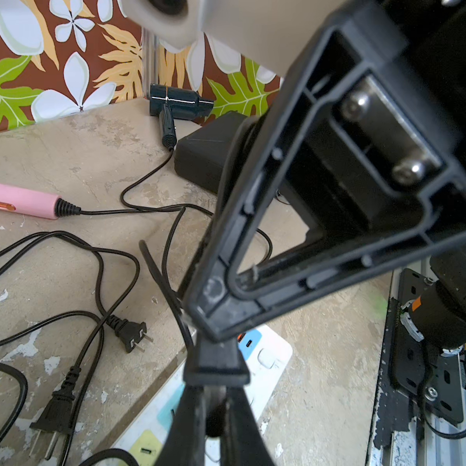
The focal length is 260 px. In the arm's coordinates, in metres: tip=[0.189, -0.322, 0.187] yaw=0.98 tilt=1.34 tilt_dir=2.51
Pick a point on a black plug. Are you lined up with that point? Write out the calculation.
Black plug: pixel (53, 421)
Going straight down, the gripper lands at: (215, 376)
Offset right in the image ≈ -0.100 m
Offset up in the image ≈ 0.024 m (measured parallel to the ground, though from here the point appears below the landing spot)
Image right, in the arm's axes = (cos(yaw), sin(yaw)) = (cos(0.98), sin(0.98)) = (0.557, 0.830)
Image up, in the arm's axes = (-sin(yaw), cos(yaw)) = (-0.830, 0.557)
Move = offset right * image right + offset up * image up = -0.100 * (0.557, 0.830) + 0.024 * (-0.830, 0.557) = (-0.076, -0.070) m
New position = tip + move = (0.189, -0.322) + (-0.076, -0.070) = (0.113, -0.392) m
Length of the move = sqrt((-0.076)^2 + (-0.070)^2) = 0.103 m
Lined up (within 0.02 m)? 0.103 >= 0.02, so no
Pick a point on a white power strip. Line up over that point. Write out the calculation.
White power strip: pixel (265, 350)
Going straight down, the gripper lands at: (215, 376)
Offset right in the image ≈ 0.077 m
Offset up in the image ≈ 0.085 m
Image right, in the arm's axes = (cos(yaw), sin(yaw)) = (cos(0.98), sin(0.98)) = (0.557, 0.830)
Image up, in the arm's axes = (-sin(yaw), cos(yaw)) = (-0.830, 0.557)
Move = offset right * image right + offset up * image up = 0.077 * (0.557, 0.830) + 0.085 * (-0.830, 0.557) = (-0.028, 0.111) m
New position = tip + move = (0.189, -0.322) + (-0.028, 0.111) = (0.161, -0.211) m
Length of the move = sqrt((-0.028)^2 + 0.111^2) = 0.114 m
Lined up to begin with (within 0.02 m)? 0.114 >= 0.02, so no
